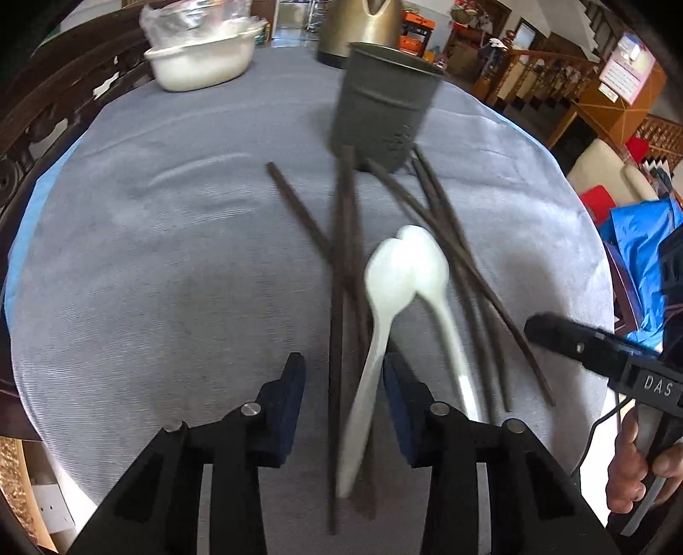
Point (360, 233) lies at roughly 17.5 cm from the camera.
Point (351, 422) lies at roughly 11.9 cm from the camera.
Point (173, 349) lies at roughly 12.3 cm from the camera.
Point (426, 299) lies at roughly 15.8 cm from the camera.
Point (449, 164) lies at roughly 25.1 cm from the camera.
Point (451, 360) lies at roughly 14.6 cm from the camera.
Point (320, 256) is at a depth of 16.5 cm.
